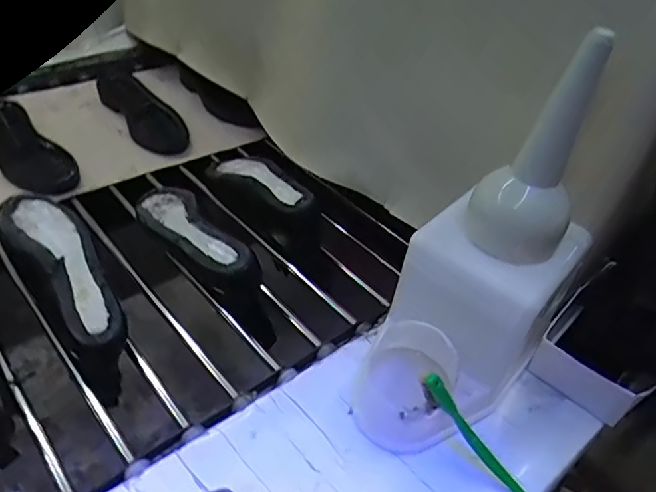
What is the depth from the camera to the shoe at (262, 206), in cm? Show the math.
Edges: (218, 162), (318, 246)
True size parallel to the image plane ≈ 18.8 cm
Apparent size = √((318 − 218)² + (246 − 162)²) = 131 px
Focal length ≈ 530 px
Distance from the camera = focal length × true size / apparent size = 530 × 18.8 / 131 = 76.1 cm
